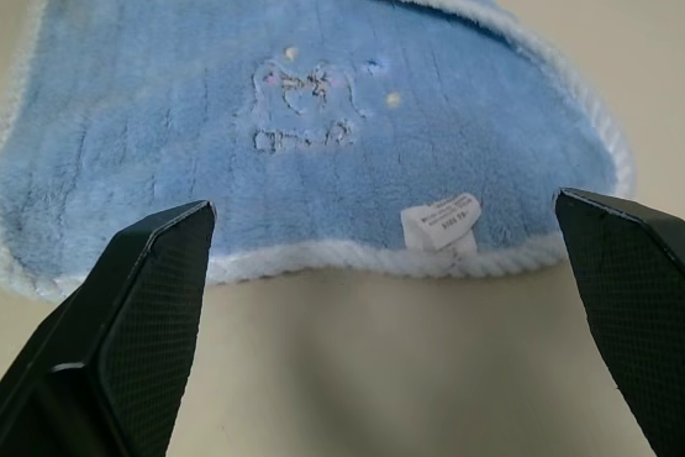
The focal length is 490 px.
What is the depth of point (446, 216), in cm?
16.7
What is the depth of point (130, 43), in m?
0.201
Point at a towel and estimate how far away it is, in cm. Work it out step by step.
Position in the image: (264, 53)
Edges: (6, 95), (596, 95)
Span in pixels = 596 - 6 = 590 px
Physical span ≈ 23.6 cm
Depth = focal length · physical span / span in pixels = 490 · 23.6 / 590 = 19.6 cm
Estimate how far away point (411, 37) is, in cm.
21.8
